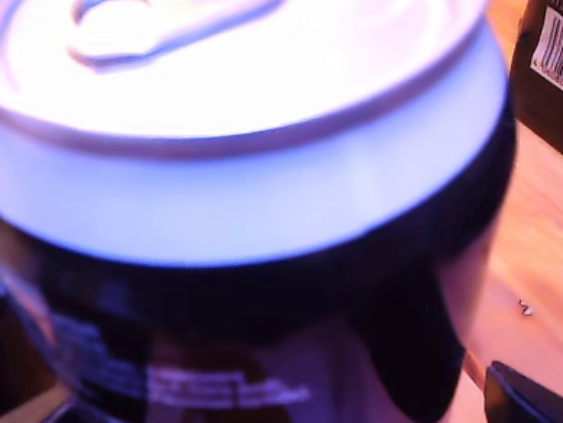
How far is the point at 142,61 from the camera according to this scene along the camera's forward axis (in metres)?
0.058

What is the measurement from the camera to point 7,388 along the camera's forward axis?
165 mm

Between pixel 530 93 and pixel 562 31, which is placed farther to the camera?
pixel 530 93

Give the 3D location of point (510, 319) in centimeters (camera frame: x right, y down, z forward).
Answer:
(10.6, 5.0, 30.1)

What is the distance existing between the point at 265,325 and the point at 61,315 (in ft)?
0.064

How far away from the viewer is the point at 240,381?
0.205 ft

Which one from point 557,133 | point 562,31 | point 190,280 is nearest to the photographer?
point 190,280

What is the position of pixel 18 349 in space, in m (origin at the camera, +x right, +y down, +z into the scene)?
(-0.067, 0.035, 0.165)

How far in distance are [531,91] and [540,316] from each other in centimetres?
14.3

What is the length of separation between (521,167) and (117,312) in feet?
1.147

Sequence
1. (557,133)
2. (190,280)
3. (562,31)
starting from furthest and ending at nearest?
(557,133) → (562,31) → (190,280)

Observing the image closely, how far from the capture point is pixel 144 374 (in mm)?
63

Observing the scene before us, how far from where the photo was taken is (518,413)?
113 mm

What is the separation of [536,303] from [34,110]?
0.958ft

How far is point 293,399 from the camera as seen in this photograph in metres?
0.066

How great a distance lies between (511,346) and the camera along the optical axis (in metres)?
0.291

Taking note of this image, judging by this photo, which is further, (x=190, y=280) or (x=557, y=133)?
(x=557, y=133)

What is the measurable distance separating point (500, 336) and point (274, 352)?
0.849 ft

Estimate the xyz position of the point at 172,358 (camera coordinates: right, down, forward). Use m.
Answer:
(-0.010, 0.014, 0.061)

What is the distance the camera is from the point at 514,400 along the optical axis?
0.114 meters

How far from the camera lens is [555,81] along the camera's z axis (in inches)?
14.12

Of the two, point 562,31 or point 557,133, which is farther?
point 557,133
